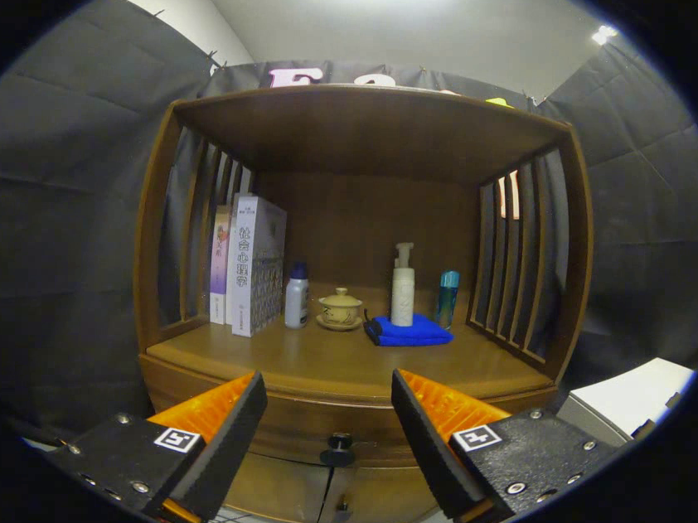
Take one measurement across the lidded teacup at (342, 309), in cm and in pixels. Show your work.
Actual size ≈ 7.2 cm
Edge pixels: (322, 309), (362, 309)
Size in the image = 362 - 322 = 40 px
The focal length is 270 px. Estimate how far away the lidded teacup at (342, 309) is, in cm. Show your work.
Distance from the camera = focal length · actual size / size in the image = 270 · 7.2 / 40 = 48.6 cm
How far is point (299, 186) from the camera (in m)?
0.592
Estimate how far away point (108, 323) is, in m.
0.644
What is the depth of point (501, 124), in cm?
24.6
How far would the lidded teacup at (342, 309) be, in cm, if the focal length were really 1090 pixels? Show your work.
Distance from the camera = focal length · actual size / size in the image = 1090 · 7.2 / 40 = 196.2 cm
